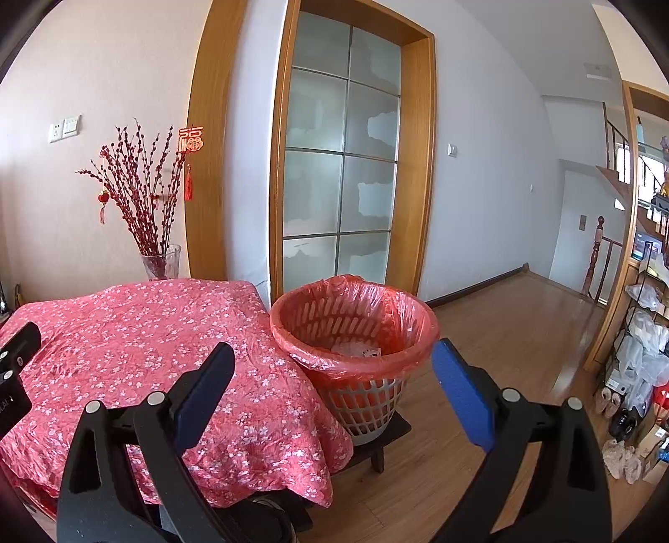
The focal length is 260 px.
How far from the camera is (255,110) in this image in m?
0.887

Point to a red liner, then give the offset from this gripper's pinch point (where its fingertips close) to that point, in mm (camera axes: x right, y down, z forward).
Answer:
(356, 330), offset (50, 97, 453)

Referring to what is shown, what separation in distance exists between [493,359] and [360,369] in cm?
148.9

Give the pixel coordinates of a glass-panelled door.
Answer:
[342,175]

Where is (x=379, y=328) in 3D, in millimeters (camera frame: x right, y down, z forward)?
(100, 126, 557)

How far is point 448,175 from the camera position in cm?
159.1

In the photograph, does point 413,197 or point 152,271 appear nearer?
point 152,271

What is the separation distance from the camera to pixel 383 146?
159.6 cm

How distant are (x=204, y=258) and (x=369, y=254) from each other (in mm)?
1174

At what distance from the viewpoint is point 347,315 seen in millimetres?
575

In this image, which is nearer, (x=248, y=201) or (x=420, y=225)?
(x=248, y=201)

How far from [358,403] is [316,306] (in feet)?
0.764

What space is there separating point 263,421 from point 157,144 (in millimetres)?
1025

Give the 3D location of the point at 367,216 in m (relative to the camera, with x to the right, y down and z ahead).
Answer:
(0.231, -0.382, 1.728)

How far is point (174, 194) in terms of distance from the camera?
59.9 cm

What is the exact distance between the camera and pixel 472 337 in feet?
5.213

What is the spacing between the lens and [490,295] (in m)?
2.262

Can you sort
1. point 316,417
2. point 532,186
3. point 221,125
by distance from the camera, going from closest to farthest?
point 316,417
point 221,125
point 532,186

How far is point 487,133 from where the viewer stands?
170.6 centimetres
